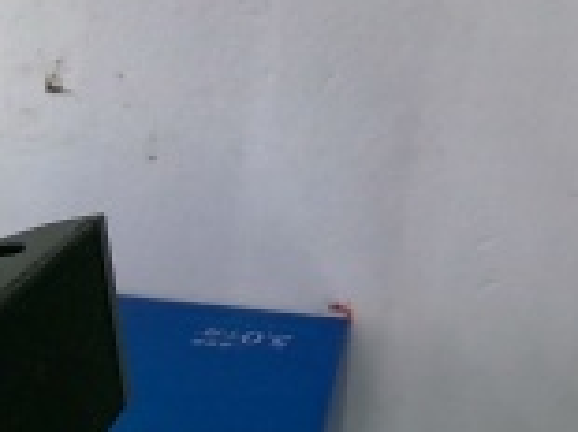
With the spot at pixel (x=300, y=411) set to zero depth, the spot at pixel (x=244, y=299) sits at 7.7 cm.
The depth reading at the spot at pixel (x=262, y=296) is 32.5 cm.
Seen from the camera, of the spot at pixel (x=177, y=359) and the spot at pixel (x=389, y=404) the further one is the spot at pixel (x=389, y=404).
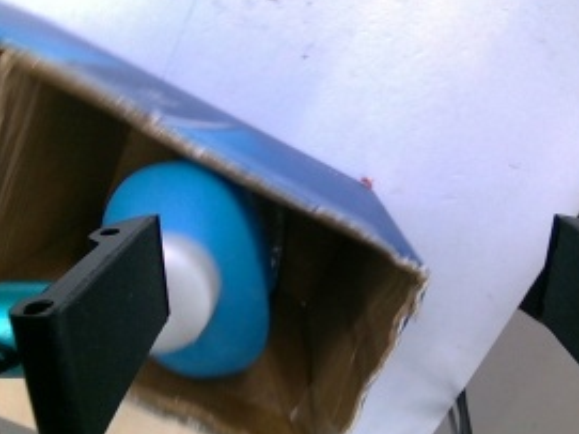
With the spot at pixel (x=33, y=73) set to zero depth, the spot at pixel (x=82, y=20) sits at 14.3 cm.
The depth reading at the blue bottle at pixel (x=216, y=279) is 13.8 cm.
